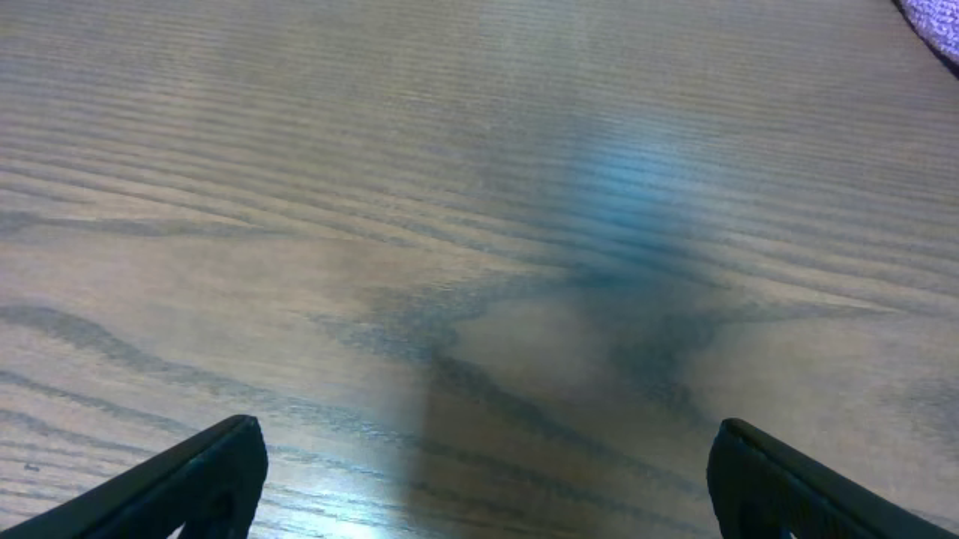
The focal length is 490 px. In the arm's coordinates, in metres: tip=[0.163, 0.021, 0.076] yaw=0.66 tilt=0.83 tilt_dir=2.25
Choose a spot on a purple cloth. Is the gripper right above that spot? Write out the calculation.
Purple cloth: at (934, 27)
Where the gripper would land: (482, 452)
Gap right in the image ~ 0.221 m
Gap up in the image ~ 0.200 m
Image right, in the arm's axes = (cos(yaw), sin(yaw)) = (cos(0.66), sin(0.66)) = (0.790, 0.613)
Image up, in the arm's axes = (-sin(yaw), cos(yaw)) = (-0.613, 0.790)
Move = gap right * image right + gap up * image up = 0.221 * (0.790, 0.613) + 0.200 * (-0.613, 0.790) = (0.052, 0.293) m
New position = tip + move = (0.163, 0.021) + (0.052, 0.293) = (0.215, 0.314) m
Length of the move = sqrt(0.052**2 + 0.293**2) = 0.298 m
Lined up (within 0.02 m)? 0.298 >= 0.02, so no
